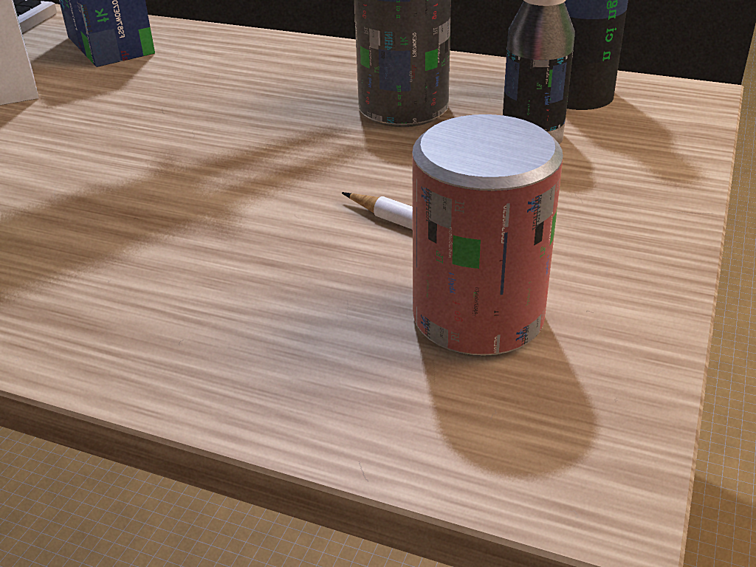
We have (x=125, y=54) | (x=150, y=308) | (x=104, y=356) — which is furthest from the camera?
(x=125, y=54)

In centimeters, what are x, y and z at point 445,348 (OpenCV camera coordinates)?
(3.6, 3.5, 46.4)

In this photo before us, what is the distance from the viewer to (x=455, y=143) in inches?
16.80

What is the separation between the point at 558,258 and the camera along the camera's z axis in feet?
1.760

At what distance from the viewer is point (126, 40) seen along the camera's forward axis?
80.5 cm

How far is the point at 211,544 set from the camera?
1.353 metres

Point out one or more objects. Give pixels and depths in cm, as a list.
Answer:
- can (483, 232): 41.3 cm

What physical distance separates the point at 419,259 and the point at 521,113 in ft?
0.766

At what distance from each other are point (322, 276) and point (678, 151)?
0.297 meters

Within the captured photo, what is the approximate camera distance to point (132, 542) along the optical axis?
1.360 m

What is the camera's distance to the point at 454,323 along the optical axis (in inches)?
17.76

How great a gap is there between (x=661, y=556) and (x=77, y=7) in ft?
2.247

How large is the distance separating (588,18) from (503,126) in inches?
10.56

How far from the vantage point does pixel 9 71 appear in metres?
0.728

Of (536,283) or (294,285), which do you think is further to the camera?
(294,285)

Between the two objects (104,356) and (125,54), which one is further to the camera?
(125,54)

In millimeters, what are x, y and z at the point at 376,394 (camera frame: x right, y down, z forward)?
(-1, 57, 443)

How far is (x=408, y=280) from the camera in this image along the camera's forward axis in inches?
20.55
